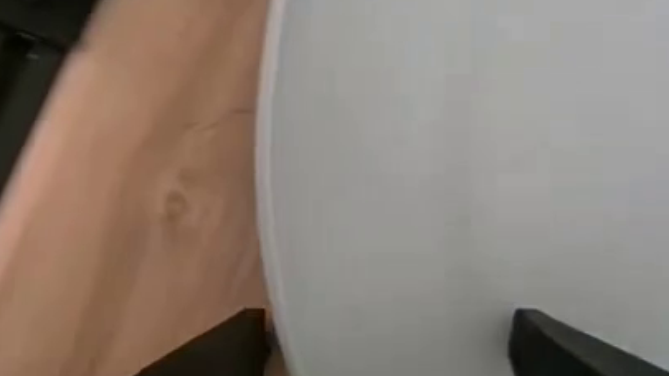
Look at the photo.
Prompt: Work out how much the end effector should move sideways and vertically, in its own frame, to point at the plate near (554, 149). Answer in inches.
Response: It's 1.4 in to the right and 1.3 in up in the gripper's frame.

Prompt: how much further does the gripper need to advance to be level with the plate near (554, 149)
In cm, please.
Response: 1.7 cm or so.

